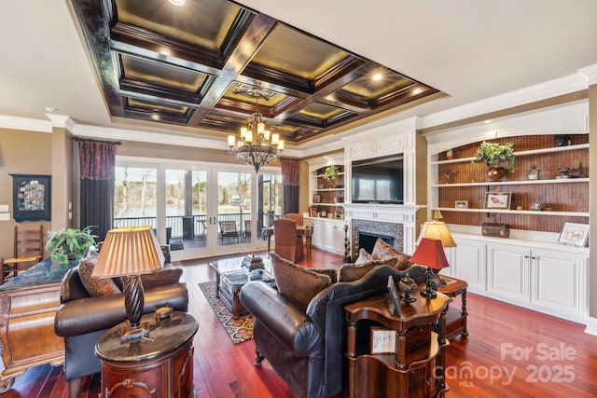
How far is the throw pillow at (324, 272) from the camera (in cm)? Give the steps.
Edges: (309, 269), (336, 270)
True size: about 20.4 cm
Size in the image = sqrt((336 - 309)^2 + (270 - 269)^2) = 27 px
Focal length: about 250 px
Distance = focal length * true size / size in the image = 250 * 20.4 / 27 = 188.9 cm
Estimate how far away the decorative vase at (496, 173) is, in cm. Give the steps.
Edges: (487, 173), (506, 173)
True size: about 29.1 cm
Size in the image = 506 - 487 = 19 px
Distance = focal length * true size / size in the image = 250 * 29.1 / 19 = 382.9 cm
